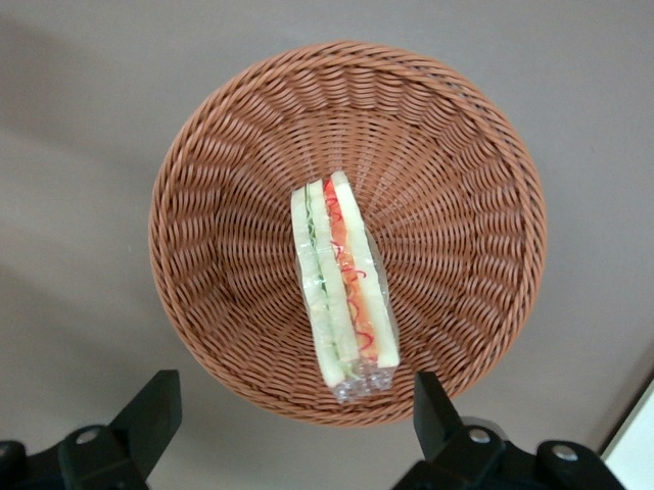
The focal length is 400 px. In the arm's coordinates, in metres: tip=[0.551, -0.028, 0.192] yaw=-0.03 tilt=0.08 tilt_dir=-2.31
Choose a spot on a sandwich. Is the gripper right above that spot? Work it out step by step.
Sandwich: at (342, 287)
Where the gripper would land: (317, 300)
Gap right in the image ~ 0.016 m
Gap up in the image ~ 0.007 m
Image right, in the arm's axes = (cos(yaw), sin(yaw)) = (cos(-0.03), sin(-0.03)) = (1.000, -0.030)
Image up, in the arm's axes = (-sin(yaw), cos(yaw)) = (0.030, 1.000)
Move = gap right * image right + gap up * image up = 0.016 * (1.000, -0.030) + 0.007 * (0.030, 1.000) = (0.016, 0.007) m
Goal = tip + move = (0.551, -0.028) + (0.016, 0.007) = (0.567, -0.021) m
Length of the move = sqrt(0.016**2 + 0.007**2) = 0.017 m
Lined up (within 0.02 m)? 0.017 < 0.02, so yes
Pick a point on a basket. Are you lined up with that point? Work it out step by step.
Basket: at (205, 204)
Where the gripper would land: (317, 300)
Gap right in the image ~ -0.096 m
Gap up in the image ~ 0.053 m
Image right, in the arm's axes = (cos(yaw), sin(yaw)) = (cos(-0.03), sin(-0.03)) = (1.000, -0.030)
Image up, in the arm's axes = (-sin(yaw), cos(yaw)) = (0.030, 1.000)
Move = gap right * image right + gap up * image up = -0.096 * (1.000, -0.030) + 0.053 * (0.030, 1.000) = (-0.094, 0.056) m
Goal = tip + move = (0.551, -0.028) + (-0.094, 0.056) = (0.457, 0.028) m
Length of the move = sqrt((-0.094)**2 + 0.056**2) = 0.109 m
Lined up (within 0.02 m)? 0.109 >= 0.02, so no
